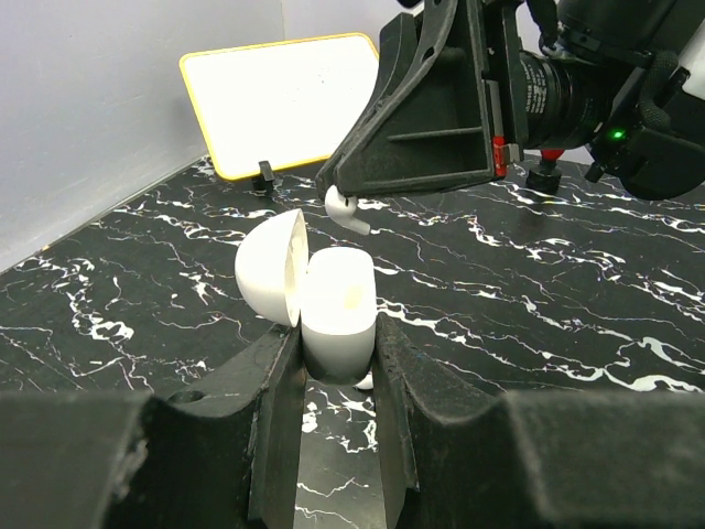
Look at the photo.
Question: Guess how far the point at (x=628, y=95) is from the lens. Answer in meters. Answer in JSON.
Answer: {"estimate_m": 0.262}

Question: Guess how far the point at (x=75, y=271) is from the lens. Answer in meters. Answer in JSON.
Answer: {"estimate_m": 0.455}

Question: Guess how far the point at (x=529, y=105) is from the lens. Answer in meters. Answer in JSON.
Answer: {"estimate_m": 0.236}

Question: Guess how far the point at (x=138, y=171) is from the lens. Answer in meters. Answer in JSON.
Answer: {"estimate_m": 0.610}

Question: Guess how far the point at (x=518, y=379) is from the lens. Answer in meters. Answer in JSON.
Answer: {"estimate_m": 0.332}

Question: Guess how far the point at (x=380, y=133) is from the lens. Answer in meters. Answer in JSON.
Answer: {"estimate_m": 0.201}

